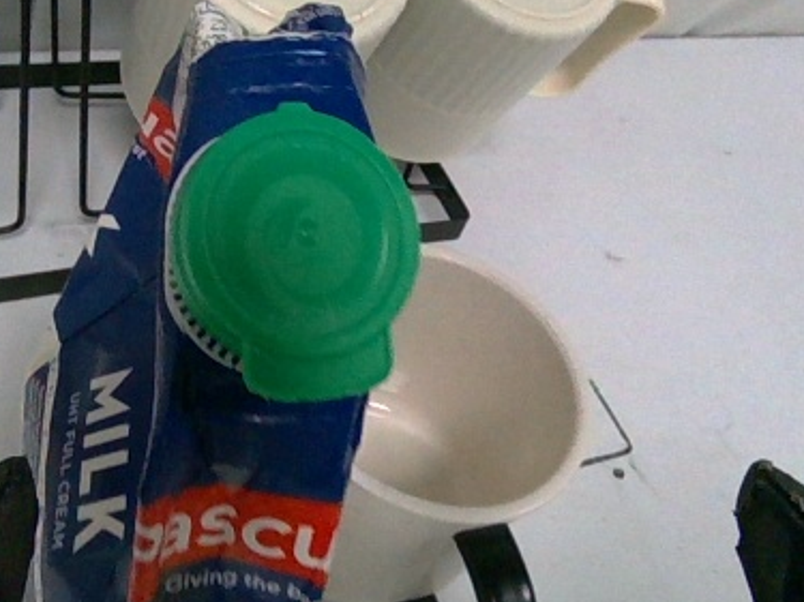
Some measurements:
Q1. Compute the left/right, up/down and forward/back components of the move to the green cap at column 290, row 243, in the hand frame. Report lengths in cm. Use signs: + is right and up and forward.
A1. [-0.9, 2.6, 0.7]

